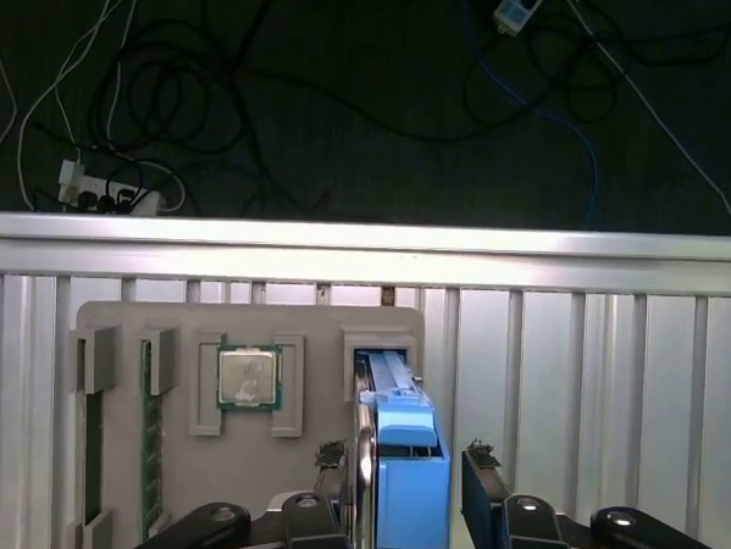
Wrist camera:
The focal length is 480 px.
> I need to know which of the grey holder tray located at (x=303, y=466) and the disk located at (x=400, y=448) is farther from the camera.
the grey holder tray
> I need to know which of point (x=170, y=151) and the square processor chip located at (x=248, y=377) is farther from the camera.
point (x=170, y=151)
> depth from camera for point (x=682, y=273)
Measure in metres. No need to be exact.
approx. 0.30 m
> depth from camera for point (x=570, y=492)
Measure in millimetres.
approx. 303 mm
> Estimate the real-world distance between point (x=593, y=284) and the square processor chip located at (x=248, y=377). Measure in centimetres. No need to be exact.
approx. 22 cm
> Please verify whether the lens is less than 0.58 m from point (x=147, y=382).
yes
